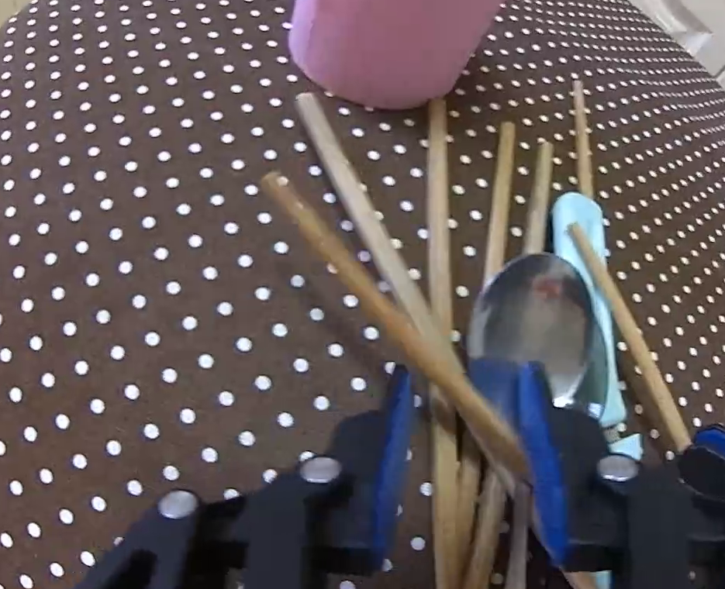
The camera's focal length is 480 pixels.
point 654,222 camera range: 7.8 inches.
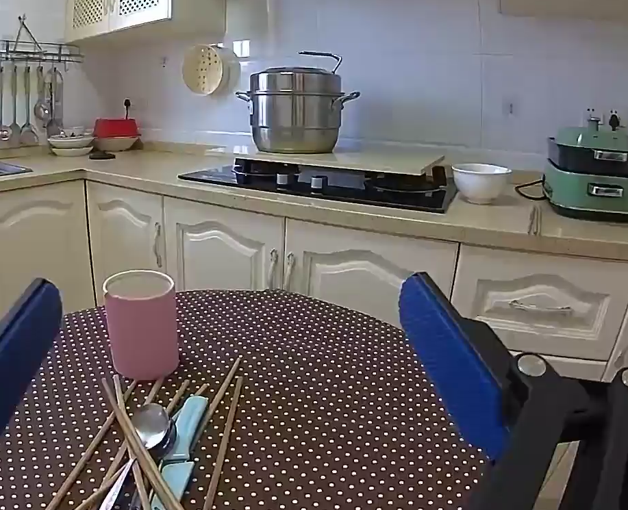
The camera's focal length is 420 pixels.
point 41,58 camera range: 57.7 inches.
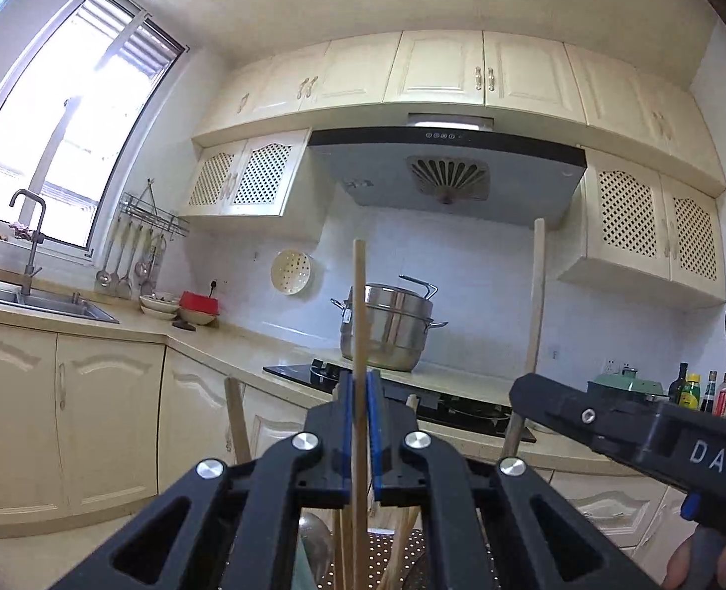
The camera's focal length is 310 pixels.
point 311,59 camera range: 47.6 inches.
